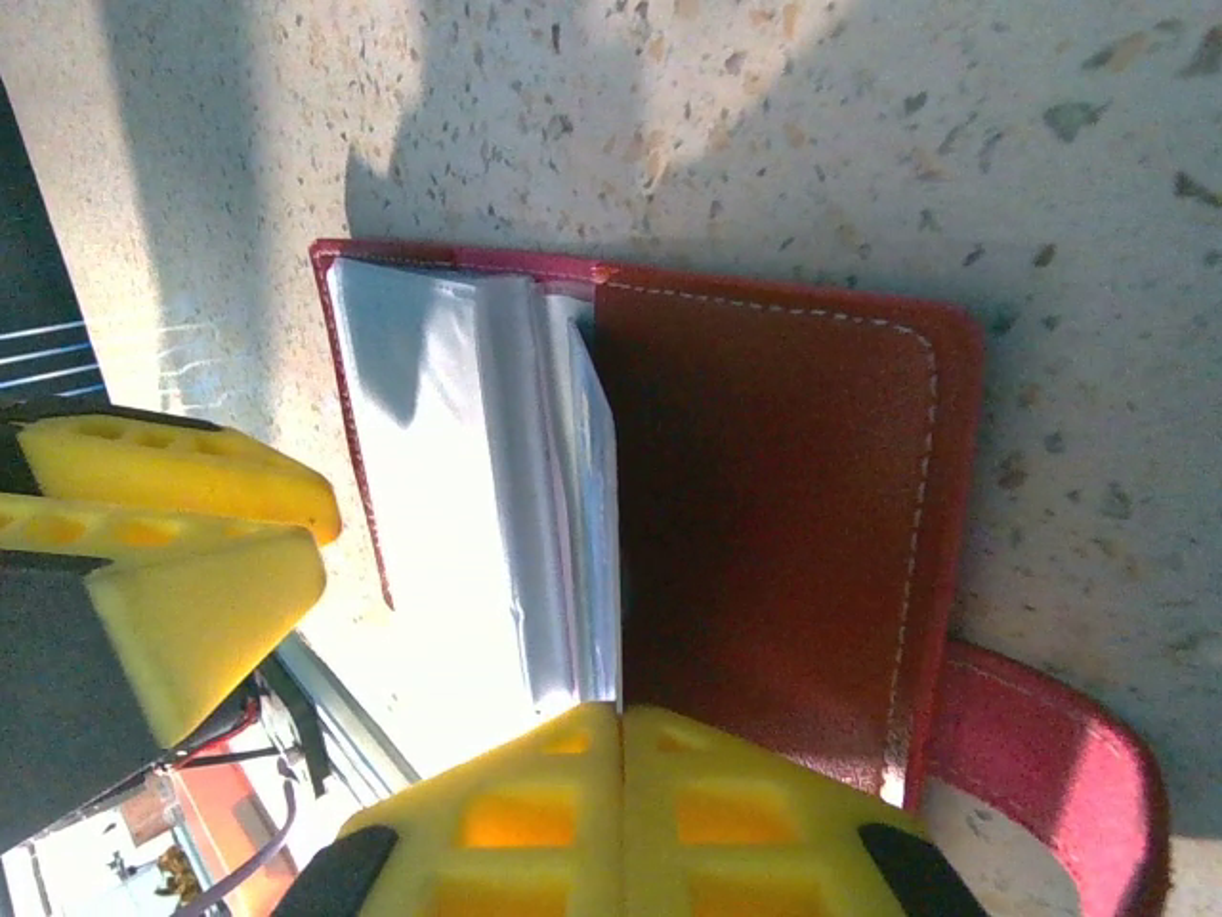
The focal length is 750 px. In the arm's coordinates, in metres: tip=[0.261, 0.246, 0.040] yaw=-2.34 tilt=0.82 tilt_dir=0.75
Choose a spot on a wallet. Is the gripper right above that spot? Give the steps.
Wallet: pixel (795, 421)
Spot straight below the gripper: (747, 656)
Gap right in the image ≈ 0.004 m
Gap up in the image ≈ 0.037 m
Image right, in the arm's axes = (cos(yaw), sin(yaw)) = (cos(-2.34), sin(-2.34)) = (-0.696, -0.718)
Image up, in the arm's axes = (-sin(yaw), cos(yaw)) = (0.718, -0.696)
Move = gap right * image right + gap up * image up = 0.004 * (-0.696, -0.718) + 0.037 * (0.718, -0.696) = (0.024, -0.029) m
New position = tip + move = (0.261, 0.246) + (0.024, -0.029) = (0.285, 0.217) m
Distance to move = sqrt(0.024^2 + (-0.029)^2) = 0.038 m
Lined up (within 0.02 m)? 0.038 >= 0.02, so no
